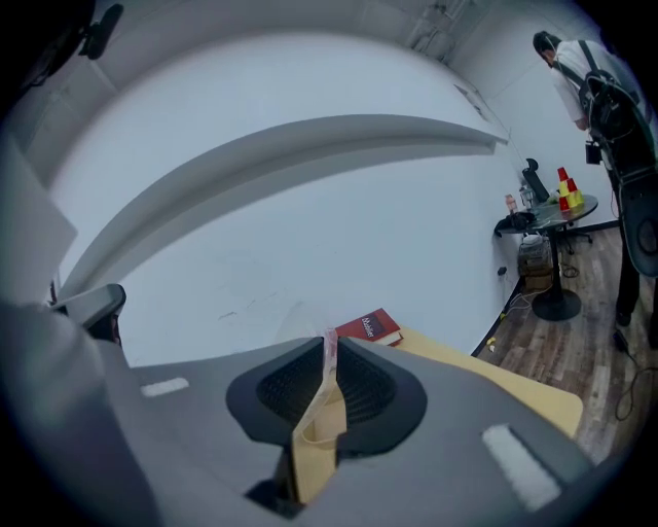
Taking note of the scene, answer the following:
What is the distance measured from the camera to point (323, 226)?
55.4 centimetres

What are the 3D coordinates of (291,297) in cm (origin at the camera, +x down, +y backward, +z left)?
(12.5, -51.4, 13.7)

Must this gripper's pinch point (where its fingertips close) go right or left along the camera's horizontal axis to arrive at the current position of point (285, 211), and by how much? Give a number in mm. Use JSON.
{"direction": "left", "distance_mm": 159}

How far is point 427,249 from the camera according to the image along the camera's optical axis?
64.7cm

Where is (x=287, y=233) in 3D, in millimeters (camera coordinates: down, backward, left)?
(-99, -526, 154)

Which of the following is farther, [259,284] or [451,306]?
[451,306]

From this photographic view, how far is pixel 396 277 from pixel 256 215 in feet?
1.913

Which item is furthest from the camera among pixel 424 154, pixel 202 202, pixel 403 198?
pixel 424 154

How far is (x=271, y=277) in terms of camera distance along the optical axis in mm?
505

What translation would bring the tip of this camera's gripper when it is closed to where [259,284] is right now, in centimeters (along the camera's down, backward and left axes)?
(2.6, -38.8, 23.7)

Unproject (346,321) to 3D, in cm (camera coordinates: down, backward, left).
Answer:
(22.1, -54.5, -5.6)

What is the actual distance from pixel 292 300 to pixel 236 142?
21.44 inches

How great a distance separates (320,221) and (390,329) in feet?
1.370

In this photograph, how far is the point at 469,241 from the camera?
28.75 inches

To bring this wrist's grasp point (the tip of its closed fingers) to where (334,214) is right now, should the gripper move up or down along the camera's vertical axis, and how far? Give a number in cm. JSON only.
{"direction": "up", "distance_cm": 22.8}

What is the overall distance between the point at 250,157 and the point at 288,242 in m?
0.344

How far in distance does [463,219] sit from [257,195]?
3.491ft

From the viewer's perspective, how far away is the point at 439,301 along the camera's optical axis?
0.646 m

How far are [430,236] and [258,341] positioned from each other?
84.2cm

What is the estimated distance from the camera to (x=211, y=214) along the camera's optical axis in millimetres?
468

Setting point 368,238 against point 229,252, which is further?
point 368,238

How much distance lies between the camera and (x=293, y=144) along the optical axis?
19.58 inches

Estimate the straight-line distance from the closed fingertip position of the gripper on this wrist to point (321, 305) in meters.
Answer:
0.438

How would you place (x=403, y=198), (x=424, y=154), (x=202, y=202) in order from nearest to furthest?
1. (x=202, y=202)
2. (x=403, y=198)
3. (x=424, y=154)

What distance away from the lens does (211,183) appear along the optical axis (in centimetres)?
46.8

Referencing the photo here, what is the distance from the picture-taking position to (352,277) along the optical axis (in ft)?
1.846
